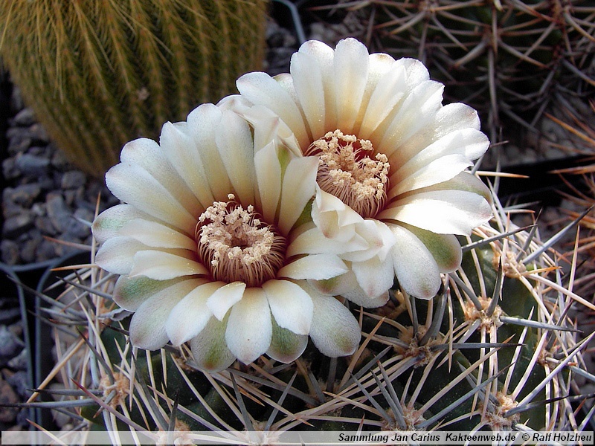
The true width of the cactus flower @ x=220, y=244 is 2.1 in.
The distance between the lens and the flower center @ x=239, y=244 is 6.7 in.
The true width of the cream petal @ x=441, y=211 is 0.3 in.
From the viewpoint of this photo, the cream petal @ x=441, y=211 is 6.0 in away.
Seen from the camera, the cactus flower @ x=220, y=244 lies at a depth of 6.3 in.
